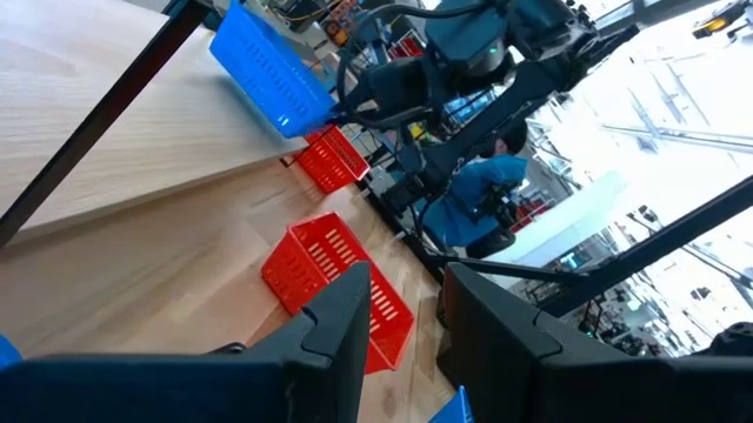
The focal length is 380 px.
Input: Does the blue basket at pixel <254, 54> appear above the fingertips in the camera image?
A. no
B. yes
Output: B. yes
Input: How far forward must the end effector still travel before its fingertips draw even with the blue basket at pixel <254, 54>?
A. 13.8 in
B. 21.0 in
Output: A. 13.8 in
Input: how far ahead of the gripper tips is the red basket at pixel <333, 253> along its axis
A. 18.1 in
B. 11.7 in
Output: B. 11.7 in
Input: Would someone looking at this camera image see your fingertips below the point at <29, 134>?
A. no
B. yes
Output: B. yes
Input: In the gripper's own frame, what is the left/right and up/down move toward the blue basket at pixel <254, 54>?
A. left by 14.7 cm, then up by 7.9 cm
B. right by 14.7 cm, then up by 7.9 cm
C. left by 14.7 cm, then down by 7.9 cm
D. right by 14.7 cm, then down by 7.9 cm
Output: A. left by 14.7 cm, then up by 7.9 cm
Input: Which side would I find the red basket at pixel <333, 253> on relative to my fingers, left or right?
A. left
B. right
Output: A. left
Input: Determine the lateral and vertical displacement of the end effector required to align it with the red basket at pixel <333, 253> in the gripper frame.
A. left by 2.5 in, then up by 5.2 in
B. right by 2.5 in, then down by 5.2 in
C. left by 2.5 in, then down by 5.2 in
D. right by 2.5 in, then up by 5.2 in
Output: C. left by 2.5 in, then down by 5.2 in
